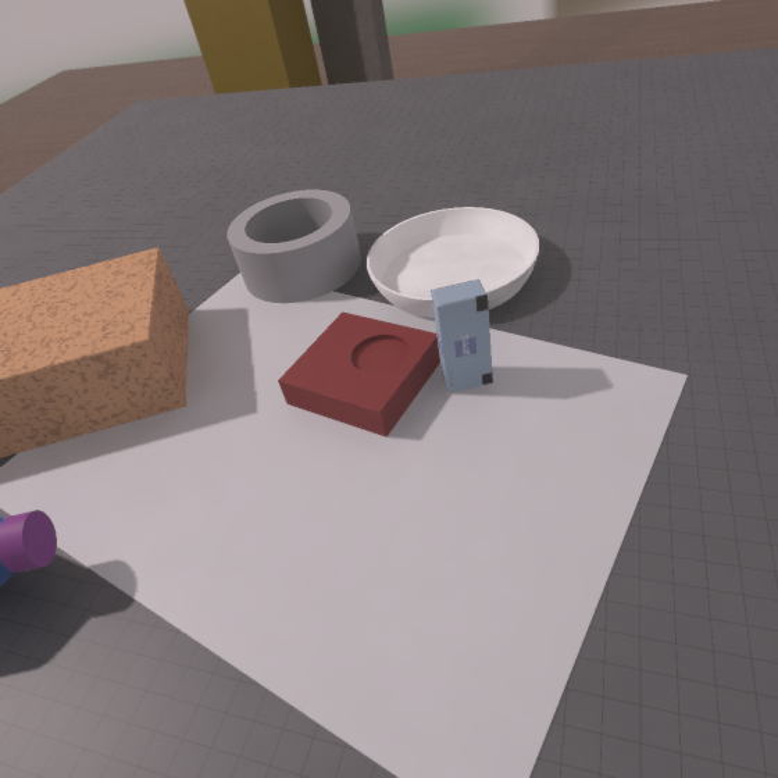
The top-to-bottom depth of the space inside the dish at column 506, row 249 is 21 millimetres.
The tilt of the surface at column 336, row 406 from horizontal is 89°.
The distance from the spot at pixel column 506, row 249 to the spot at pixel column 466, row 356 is 169 millimetres.
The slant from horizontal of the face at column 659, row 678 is 0°.
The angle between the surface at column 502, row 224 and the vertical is 19°.
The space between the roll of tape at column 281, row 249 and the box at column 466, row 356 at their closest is 149 millimetres.
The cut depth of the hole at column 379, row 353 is 4 millimetres.
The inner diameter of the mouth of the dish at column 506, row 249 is 132 millimetres.
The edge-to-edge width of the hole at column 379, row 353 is 39 millimetres.
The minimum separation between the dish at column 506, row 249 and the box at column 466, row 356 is 50 millimetres.
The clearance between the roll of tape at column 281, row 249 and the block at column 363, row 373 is 64 millimetres.
